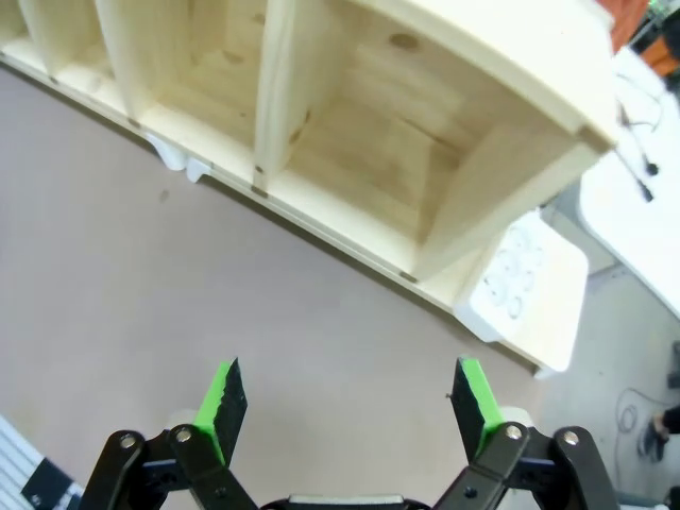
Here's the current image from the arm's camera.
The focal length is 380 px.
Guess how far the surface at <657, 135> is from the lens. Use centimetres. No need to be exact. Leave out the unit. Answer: 88
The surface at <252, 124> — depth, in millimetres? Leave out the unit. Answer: 426
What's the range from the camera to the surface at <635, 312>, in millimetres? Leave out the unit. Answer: 1831
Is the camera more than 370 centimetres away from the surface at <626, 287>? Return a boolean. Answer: false
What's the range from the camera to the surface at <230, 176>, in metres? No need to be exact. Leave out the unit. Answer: 0.41
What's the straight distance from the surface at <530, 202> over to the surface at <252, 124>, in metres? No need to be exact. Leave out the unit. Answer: 0.32
